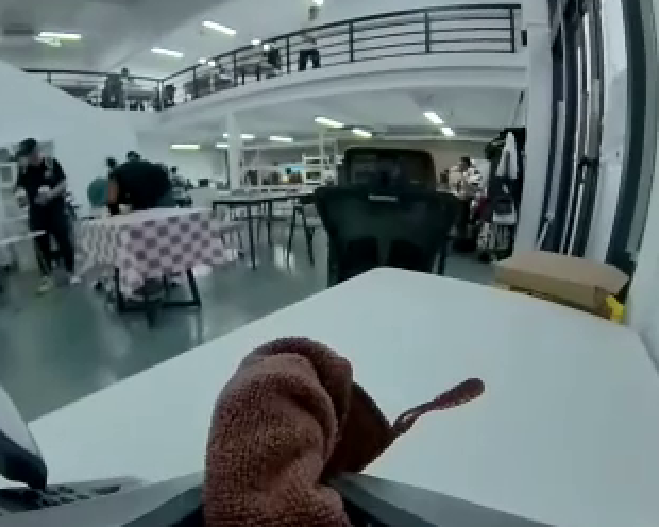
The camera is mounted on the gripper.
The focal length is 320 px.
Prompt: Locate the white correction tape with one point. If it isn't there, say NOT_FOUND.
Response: NOT_FOUND

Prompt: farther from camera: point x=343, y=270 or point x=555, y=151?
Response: Point x=555, y=151

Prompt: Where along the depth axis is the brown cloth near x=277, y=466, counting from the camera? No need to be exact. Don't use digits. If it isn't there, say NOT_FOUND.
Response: Seven centimetres

